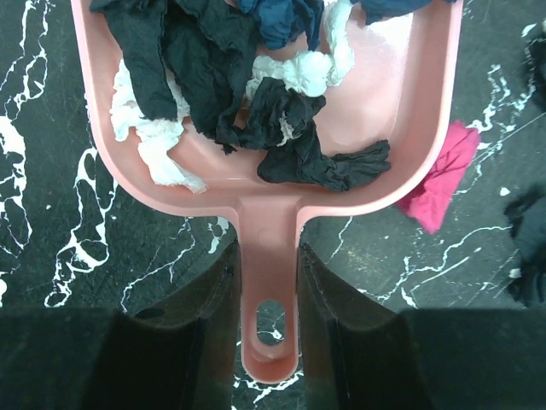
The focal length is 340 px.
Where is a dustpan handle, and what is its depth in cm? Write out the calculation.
Location: (268, 230)
Edge pixels: (267, 196), (267, 383)
Size in the image = 383 - 196 = 187 px
True size ~ 8.1 cm
Distance from the camera = focal length * true size / size in the image = 340 * 8.1 / 187 = 14.7 cm
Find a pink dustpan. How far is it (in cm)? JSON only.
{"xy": [393, 97], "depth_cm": 14.6}
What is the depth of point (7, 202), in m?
0.193
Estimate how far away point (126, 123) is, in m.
0.138
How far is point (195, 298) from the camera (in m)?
0.085
